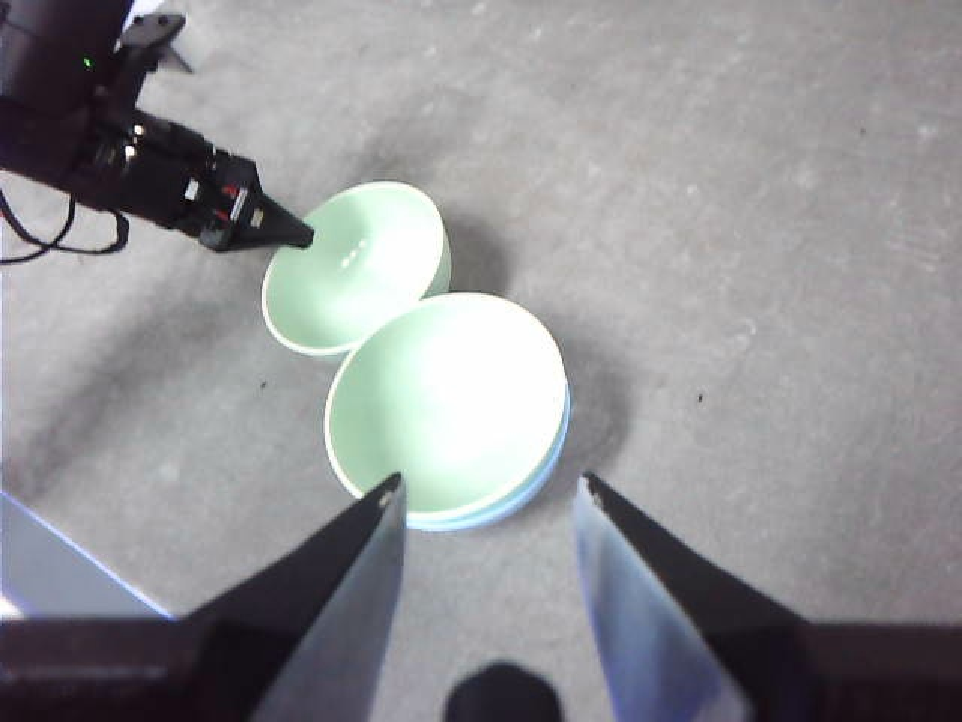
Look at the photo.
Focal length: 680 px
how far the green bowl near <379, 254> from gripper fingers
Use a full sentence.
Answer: Measured at the fingertips, my distance to the green bowl near <379, 254> is 390 mm.
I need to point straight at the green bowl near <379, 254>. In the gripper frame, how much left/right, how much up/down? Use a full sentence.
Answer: The sideways and vertical offset from the gripper's axis to the green bowl near <379, 254> is 83 mm left and 37 mm down.
